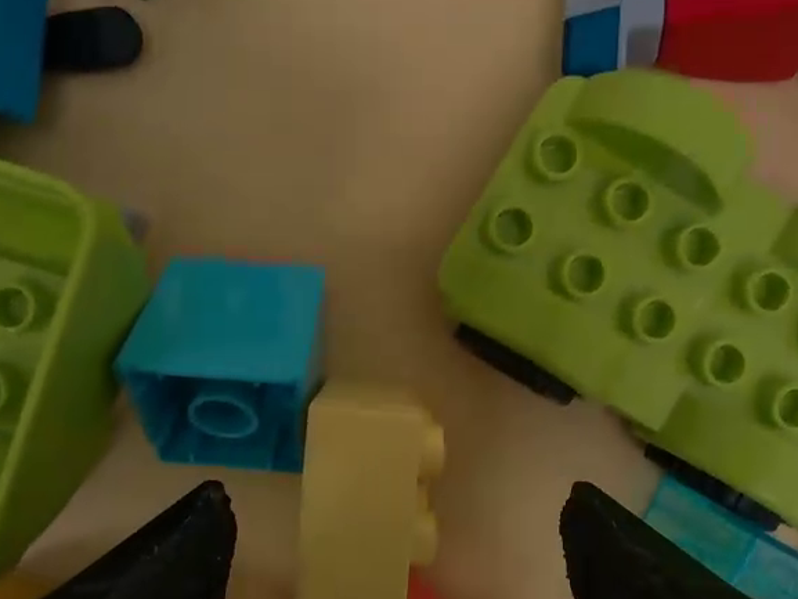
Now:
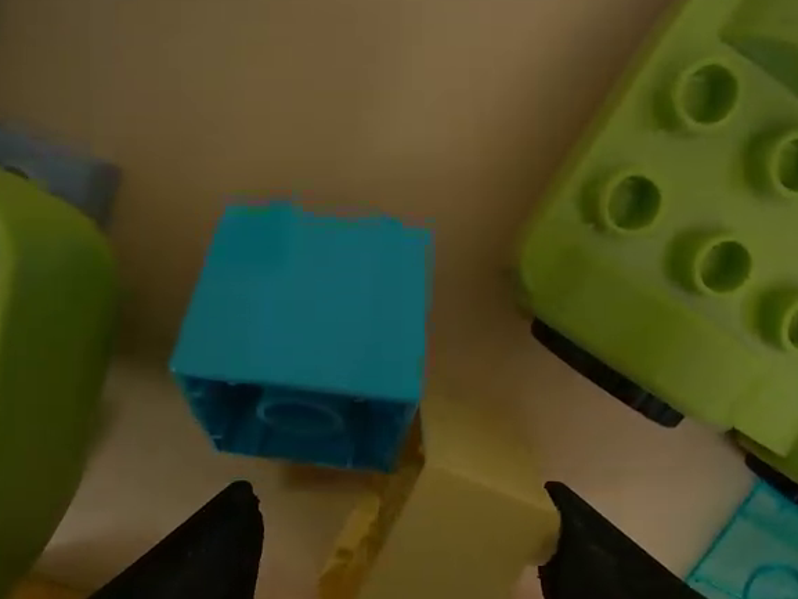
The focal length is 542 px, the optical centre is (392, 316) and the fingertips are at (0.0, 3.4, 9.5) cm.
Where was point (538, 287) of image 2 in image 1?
[453, 289]
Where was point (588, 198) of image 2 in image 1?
[482, 226]
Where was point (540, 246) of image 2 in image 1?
[450, 261]
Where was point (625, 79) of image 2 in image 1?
[506, 149]
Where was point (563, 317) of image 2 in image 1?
[469, 311]
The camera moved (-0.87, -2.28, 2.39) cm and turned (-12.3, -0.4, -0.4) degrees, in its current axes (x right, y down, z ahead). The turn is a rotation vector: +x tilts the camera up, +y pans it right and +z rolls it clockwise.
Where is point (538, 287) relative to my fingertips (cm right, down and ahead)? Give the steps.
In image 1: (453, 289)
Lens distortion: small
With the camera's turn undone = (453, 289) rotated by (12.3, 0.4, 0.4) degrees = (460, 170)
Shift in y = 170 − 287 = -117 px
Pixels from centre = 170 − 316 = -146 px
Depth = (focal length × move down − pixels from centre × move ahead) ÷ shift = (542 × (-2.28) − (-146) × 2.39) ÷ (-117) = (-1235.76 − (-348.94)) ÷ (-117) = -886.82 ÷ (-117) = 7.6 cm
Right of the camera = (x − centre x) × depth ÷ focal length = (538 − 392) × 7.6 ÷ 542 = 2.0 cm
Down from the camera = (y − centre y) × depth ÷ focal length = (287 − 316) × 7.6 ÷ 542 = -0.4 cm
Offset = (right, down, depth) − fingertips = (2.0, -0.4, 7.6) − (0.0, 3.4, 9.5) = (2.0, -3.8, -1.9) cm
Between the fingers? no
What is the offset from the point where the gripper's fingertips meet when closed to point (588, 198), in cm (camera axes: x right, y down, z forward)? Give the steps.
In image 1: (482, 226)
Lens distortion: small
With the camera's turn undone = (482, 226) rotated by (12.3, 0.4, 0.4) degrees = (493, 101)
Shift in y = 101 − 198 = -97 px
Pixels from centre = 101 − 316 = -215 px
Depth = (focal length × move down − pixels from centre × move ahead) ÷ shift = (542 × (-2.28) − (-215) × 2.39) ÷ (-97) = (-1235.76 − (-513.85)) ÷ (-97) = -721.91 ÷ (-97) = 7.4 cm
Right of the camera = (x − centre x) × depth ÷ focal length = (588 − 392) × 7.4 ÷ 542 = 2.7 cm
Down from the camera = (y − centre y) × depth ÷ focal length = (198 − 316) × 7.4 ÷ 542 = -1.6 cm
Offset = (right, down, depth) − fingertips = (2.7, -1.6, 7.4) − (0.0, 3.4, 9.5) = (2.7, -5.0, -2.1) cm
Between the fingers? no
